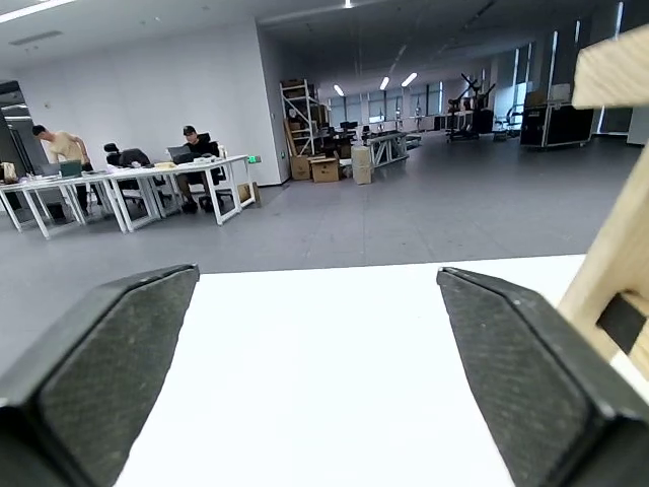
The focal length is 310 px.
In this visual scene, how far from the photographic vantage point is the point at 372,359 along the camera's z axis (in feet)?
1.084

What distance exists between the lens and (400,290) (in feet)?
1.422

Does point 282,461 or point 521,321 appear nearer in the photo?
point 521,321

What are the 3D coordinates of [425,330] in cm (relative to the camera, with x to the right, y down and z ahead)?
(11.8, 8.2, 35.6)

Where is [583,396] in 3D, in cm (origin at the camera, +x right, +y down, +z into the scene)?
(4.4, 2.3, 5.2)

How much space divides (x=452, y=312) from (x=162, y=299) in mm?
82

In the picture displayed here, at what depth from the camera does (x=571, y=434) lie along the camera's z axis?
53mm

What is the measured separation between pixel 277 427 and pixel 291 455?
2.9cm

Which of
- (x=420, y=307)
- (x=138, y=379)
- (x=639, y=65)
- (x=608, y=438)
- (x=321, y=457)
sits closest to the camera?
(x=608, y=438)

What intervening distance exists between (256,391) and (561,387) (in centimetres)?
30.1

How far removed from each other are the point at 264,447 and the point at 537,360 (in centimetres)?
25.9

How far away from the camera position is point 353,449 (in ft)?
0.814

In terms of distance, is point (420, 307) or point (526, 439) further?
point (420, 307)

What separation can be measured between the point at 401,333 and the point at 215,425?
0.214m

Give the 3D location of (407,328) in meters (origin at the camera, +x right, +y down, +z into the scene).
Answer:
(0.099, 0.082, 0.363)

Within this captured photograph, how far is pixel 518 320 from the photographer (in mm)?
65

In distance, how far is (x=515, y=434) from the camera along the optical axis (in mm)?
66

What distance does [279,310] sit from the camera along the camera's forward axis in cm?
43.0

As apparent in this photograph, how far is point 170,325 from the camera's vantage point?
0.087 meters

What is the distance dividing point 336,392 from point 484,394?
0.803 ft

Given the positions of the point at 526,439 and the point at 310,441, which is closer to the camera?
the point at 526,439

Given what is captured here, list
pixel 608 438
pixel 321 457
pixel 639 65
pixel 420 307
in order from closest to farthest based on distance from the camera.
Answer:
pixel 608 438 < pixel 639 65 < pixel 321 457 < pixel 420 307

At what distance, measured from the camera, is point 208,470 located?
0.810 feet
